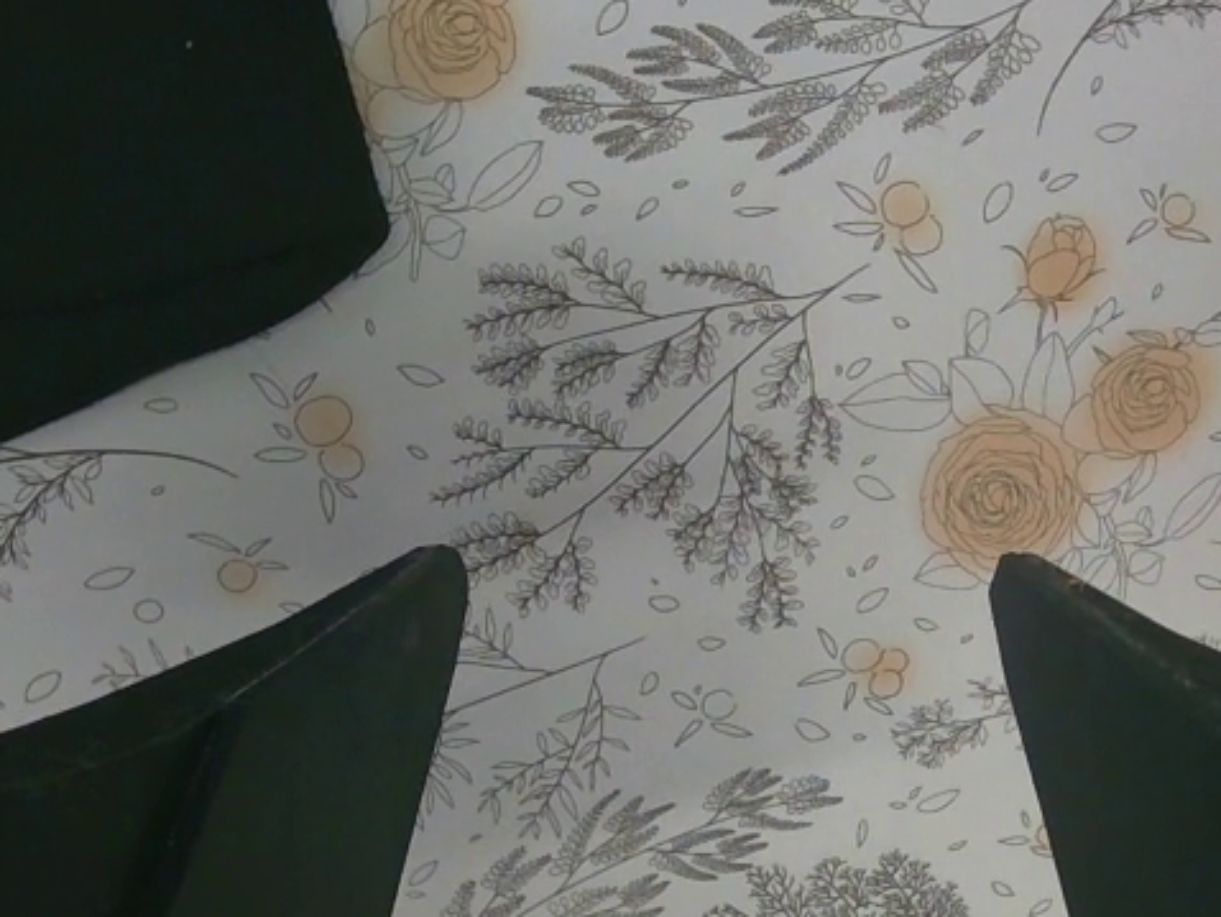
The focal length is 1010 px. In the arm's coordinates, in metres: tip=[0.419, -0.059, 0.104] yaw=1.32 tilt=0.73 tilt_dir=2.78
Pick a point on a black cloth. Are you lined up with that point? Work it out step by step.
Black cloth: pixel (157, 187)
Where the gripper would land if lowered vertically: (698, 474)
Error right in the picture ≈ -0.106 m
Error up in the picture ≈ 0.062 m
Picture right, in the arm's axes = (cos(yaw), sin(yaw)) = (cos(1.32), sin(1.32)) = (0.248, 0.969)
Picture up, in the arm's axes = (-sin(yaw), cos(yaw)) = (-0.969, 0.248)
Move = error right * picture right + error up * picture up = -0.106 * (0.248, 0.969) + 0.062 * (-0.969, 0.248) = (-0.086, -0.087) m
New position = tip + move = (0.419, -0.059) + (-0.086, -0.087) = (0.333, -0.146) m
Distance to move = sqrt((-0.086)^2 + (-0.087)^2) = 0.122 m
Lined up (within 0.02 m)? 0.122 >= 0.02, so no
